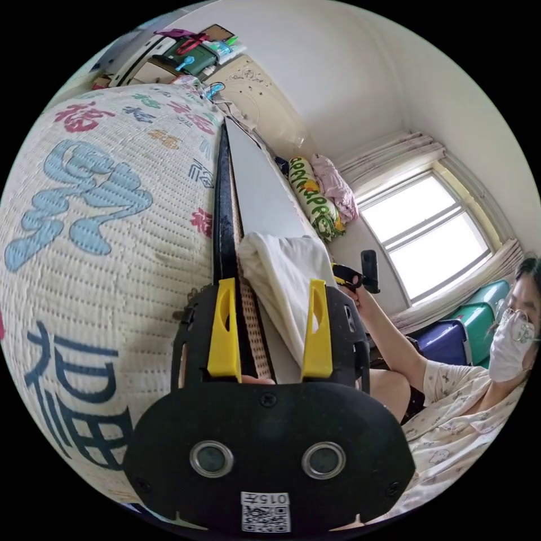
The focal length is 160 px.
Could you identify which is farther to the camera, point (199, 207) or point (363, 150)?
point (363, 150)

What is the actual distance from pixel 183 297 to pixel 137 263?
0.064 m

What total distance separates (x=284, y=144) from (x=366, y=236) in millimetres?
1848

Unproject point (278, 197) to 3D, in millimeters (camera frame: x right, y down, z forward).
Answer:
(23, -357, 669)

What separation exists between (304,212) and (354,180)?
1285 mm

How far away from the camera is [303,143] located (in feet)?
6.543

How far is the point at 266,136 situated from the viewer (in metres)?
1.770

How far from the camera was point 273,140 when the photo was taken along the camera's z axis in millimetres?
1851

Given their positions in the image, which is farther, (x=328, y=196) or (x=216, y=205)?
(x=328, y=196)

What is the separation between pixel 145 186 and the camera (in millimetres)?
156

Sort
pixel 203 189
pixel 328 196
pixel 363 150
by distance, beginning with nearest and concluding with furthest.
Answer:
pixel 203 189, pixel 328 196, pixel 363 150

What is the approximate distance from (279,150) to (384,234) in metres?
2.072

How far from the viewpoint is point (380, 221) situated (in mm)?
2103

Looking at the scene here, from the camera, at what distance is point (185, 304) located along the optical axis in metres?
0.160

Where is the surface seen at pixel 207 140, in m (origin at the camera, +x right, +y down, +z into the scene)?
(-0.221, -0.459, 0.389)

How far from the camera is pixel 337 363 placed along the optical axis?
0.207 feet

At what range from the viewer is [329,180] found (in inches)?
63.95

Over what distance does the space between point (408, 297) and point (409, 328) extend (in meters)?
0.507

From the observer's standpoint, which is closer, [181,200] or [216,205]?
[181,200]

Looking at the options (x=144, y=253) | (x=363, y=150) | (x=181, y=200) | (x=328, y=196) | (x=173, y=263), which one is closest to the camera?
(x=144, y=253)

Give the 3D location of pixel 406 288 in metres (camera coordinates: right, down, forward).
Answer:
(1.809, 0.168, 1.698)

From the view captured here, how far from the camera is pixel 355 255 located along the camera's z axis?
76.40 inches

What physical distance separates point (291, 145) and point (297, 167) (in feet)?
1.851
